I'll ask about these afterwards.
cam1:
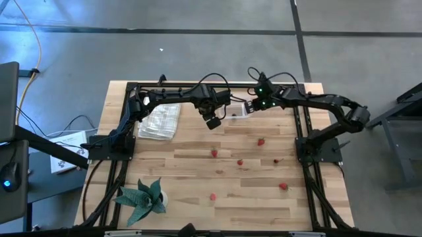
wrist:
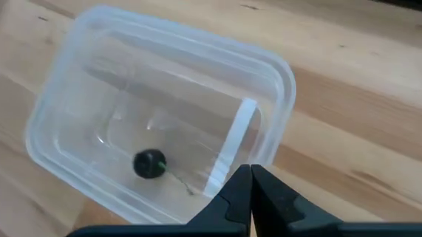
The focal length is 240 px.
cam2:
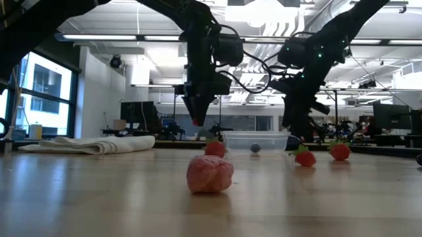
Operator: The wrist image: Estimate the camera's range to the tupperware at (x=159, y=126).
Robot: 0.210 metres
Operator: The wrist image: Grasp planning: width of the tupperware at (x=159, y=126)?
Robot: 0.177 metres
